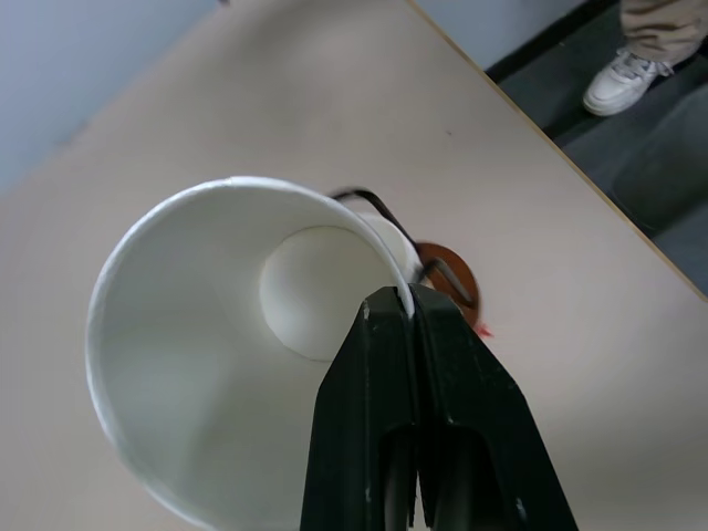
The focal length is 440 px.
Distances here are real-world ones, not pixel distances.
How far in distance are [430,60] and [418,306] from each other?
394mm

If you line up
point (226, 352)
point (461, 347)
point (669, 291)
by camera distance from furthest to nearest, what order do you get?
point (669, 291)
point (226, 352)
point (461, 347)

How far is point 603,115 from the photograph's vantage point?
91.0cm

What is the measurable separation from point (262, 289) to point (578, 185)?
0.28m

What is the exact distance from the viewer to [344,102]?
0.43 metres

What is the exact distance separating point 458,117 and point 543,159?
0.274 ft

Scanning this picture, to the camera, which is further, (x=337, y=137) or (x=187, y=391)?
(x=337, y=137)

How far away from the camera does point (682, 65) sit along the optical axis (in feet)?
3.00

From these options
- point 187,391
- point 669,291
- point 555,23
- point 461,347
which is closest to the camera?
point 461,347

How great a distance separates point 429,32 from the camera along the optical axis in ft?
1.38

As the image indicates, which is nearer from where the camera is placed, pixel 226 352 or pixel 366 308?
pixel 366 308

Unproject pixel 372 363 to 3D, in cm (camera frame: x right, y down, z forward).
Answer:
(0.3, 1.4, 6.6)

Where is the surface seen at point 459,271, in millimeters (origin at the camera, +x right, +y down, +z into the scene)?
(81, 3, 336)

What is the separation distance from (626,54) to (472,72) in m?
0.71

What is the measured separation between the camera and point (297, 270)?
0.15 meters

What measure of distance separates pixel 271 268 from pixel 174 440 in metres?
0.07

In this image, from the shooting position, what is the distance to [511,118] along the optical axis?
0.36m

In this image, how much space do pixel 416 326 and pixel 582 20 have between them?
4.147 ft

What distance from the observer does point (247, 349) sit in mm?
143

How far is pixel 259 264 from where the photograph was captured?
5.72 inches

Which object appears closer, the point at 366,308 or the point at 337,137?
the point at 366,308

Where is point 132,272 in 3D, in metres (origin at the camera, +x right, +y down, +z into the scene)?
(-0.044, 0.001, 0.086)

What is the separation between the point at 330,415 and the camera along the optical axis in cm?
6.1
